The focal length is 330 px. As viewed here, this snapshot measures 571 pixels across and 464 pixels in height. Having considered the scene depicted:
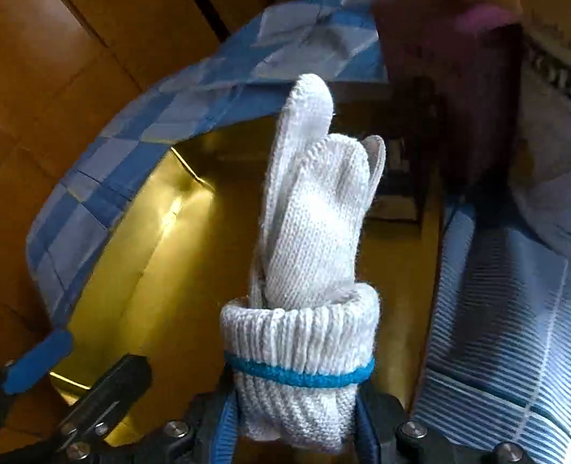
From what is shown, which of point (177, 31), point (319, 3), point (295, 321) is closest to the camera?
point (295, 321)

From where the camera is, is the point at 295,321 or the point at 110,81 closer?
the point at 295,321

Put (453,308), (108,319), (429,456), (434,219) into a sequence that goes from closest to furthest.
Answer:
(429,456) → (453,308) → (434,219) → (108,319)

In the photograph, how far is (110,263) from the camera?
0.938ft

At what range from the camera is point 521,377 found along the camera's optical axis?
4.86 inches

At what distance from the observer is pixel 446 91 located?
189mm

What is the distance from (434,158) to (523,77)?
0.091 m

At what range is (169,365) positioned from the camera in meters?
0.233

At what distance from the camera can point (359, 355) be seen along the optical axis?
8.8 cm

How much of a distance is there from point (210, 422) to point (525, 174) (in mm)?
213

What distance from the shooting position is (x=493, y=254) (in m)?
0.179

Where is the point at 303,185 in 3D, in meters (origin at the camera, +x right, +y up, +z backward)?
(0.005, 0.014, -0.097)

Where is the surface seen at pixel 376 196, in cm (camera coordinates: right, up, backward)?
(5.9, 2.4, -21.0)

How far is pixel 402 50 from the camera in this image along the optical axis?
0.680 feet

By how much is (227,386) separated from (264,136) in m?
0.252

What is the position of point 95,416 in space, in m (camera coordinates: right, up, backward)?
(-0.073, -0.067, -0.096)

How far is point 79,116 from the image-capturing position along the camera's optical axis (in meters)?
0.793

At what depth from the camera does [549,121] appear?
0.402ft

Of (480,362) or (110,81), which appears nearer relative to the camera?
(480,362)

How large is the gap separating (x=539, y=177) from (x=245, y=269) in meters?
0.217

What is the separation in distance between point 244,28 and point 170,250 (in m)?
0.637

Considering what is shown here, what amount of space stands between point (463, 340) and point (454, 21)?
0.187 m

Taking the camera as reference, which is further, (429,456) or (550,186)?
(550,186)
